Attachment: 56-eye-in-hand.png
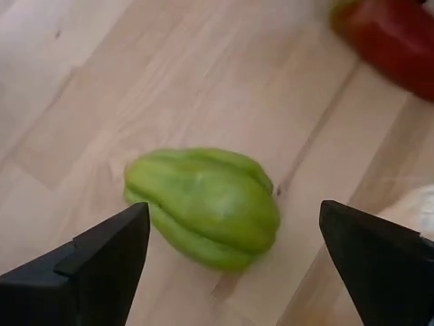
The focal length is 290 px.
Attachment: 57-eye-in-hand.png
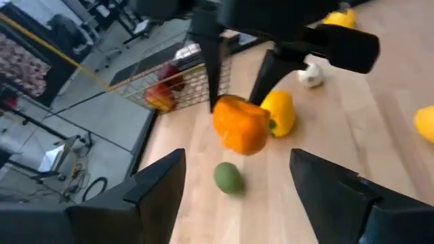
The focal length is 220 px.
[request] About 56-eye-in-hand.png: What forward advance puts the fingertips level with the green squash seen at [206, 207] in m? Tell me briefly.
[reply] About 0.050m.
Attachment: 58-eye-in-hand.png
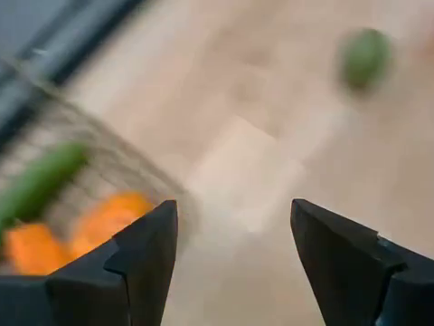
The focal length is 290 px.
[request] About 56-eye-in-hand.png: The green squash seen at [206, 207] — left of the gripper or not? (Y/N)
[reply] Y
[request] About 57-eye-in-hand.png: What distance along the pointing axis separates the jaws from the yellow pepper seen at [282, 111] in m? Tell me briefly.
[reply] Approximately 0.258m.
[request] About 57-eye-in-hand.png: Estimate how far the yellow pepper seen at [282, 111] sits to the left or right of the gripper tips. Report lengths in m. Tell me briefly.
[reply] I'd say 0.095m to the right.
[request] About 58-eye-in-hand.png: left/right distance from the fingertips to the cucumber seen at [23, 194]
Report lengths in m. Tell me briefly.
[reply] 0.196m to the left, roughly.
